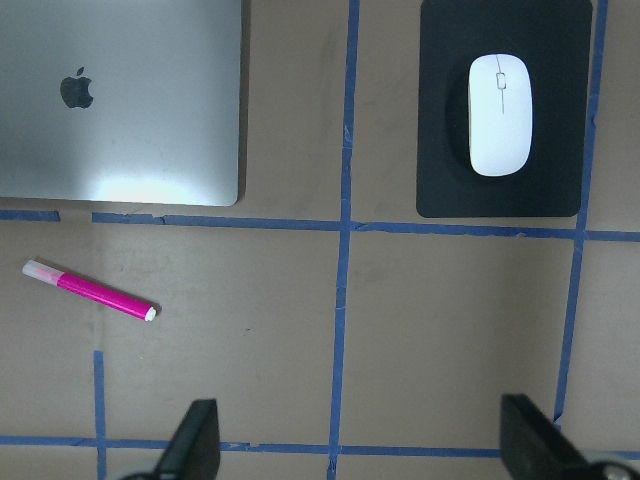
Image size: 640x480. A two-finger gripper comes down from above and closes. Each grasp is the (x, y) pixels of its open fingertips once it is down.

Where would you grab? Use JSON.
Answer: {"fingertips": [[452, 118], [535, 115]]}

